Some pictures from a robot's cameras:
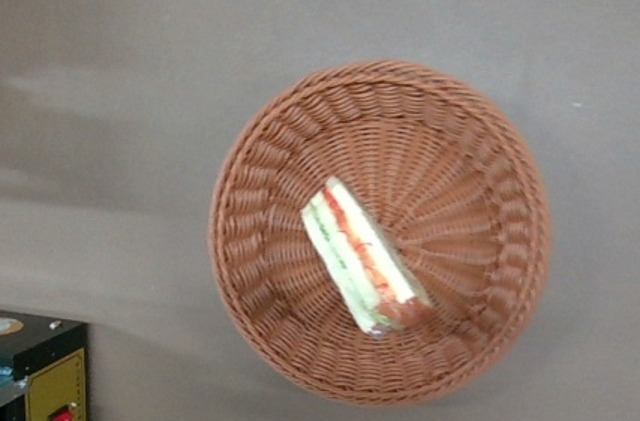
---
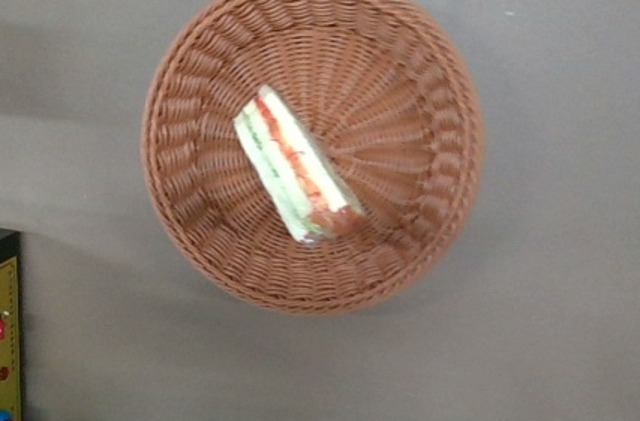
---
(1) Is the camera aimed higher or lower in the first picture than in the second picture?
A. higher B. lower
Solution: A. higher
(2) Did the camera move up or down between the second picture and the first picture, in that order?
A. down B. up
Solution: B. up
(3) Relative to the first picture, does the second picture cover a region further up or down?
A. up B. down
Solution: B. down
